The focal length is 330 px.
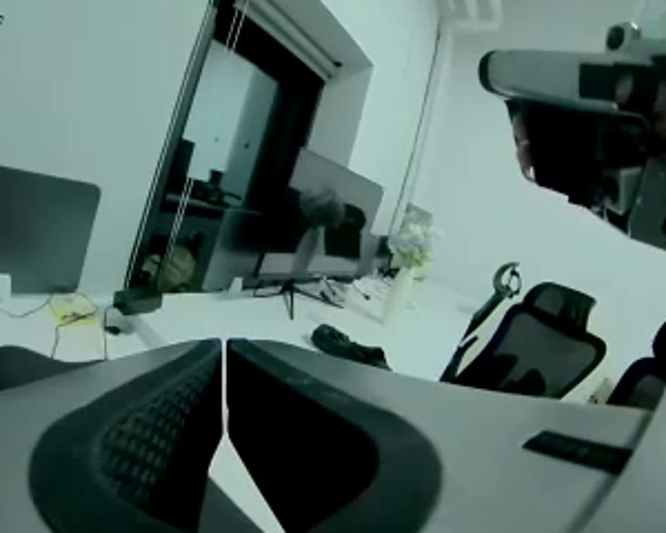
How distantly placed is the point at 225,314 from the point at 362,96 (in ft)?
3.990

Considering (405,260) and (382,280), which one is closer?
(405,260)

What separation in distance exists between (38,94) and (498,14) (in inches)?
122.61

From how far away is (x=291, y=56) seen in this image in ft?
4.202

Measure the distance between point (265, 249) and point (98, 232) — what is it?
46.5 centimetres

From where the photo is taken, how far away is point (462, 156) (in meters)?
2.704

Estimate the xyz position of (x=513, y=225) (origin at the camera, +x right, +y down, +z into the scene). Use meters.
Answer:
(1.394, -0.257, 2.616)

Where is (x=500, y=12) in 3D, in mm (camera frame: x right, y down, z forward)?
(1478, -1845, 2208)

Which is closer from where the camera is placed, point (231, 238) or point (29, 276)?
point (29, 276)

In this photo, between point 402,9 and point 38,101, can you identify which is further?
point 402,9

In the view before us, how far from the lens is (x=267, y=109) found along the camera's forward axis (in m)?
1.362

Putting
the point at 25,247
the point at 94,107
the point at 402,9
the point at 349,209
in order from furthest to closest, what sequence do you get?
the point at 402,9 > the point at 349,209 > the point at 94,107 > the point at 25,247

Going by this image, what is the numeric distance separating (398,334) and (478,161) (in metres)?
1.979

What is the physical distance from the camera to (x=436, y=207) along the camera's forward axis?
110.96 inches

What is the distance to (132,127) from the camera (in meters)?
0.717

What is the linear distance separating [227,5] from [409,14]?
137.5 cm

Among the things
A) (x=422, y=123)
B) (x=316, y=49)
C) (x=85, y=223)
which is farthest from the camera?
(x=422, y=123)

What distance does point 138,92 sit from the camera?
2.258 ft

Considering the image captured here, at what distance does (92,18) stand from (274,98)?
94.5 cm

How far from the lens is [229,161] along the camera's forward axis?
1275 millimetres

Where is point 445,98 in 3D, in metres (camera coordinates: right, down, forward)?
(1.012, -1.334, 2.675)

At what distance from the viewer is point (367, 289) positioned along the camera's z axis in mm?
1756

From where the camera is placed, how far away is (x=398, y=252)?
4.066 ft
